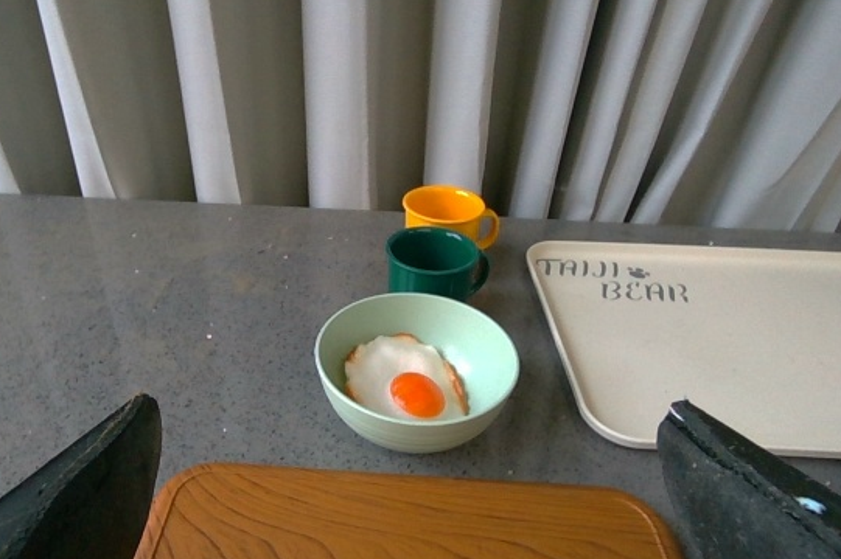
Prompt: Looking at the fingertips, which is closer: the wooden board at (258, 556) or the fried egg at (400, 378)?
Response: The wooden board

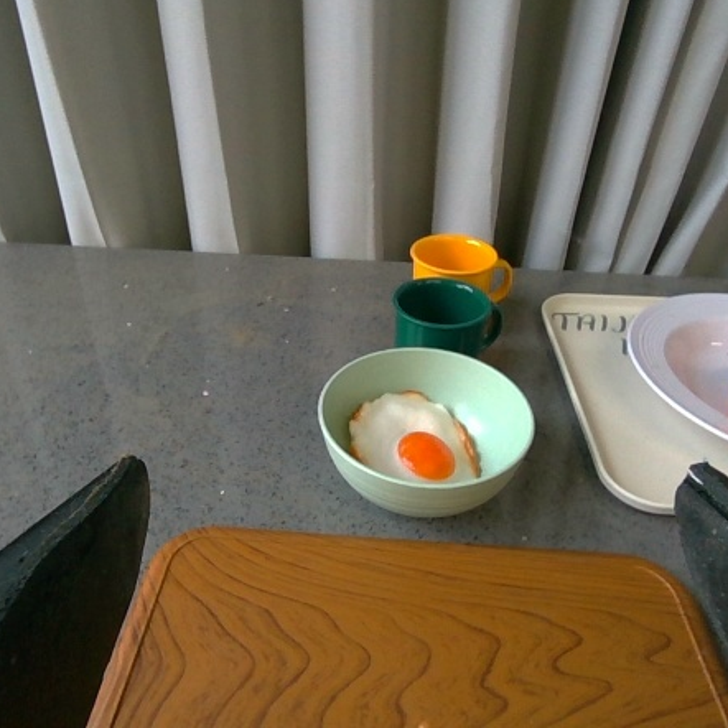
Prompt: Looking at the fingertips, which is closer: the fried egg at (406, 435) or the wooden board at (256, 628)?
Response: The wooden board

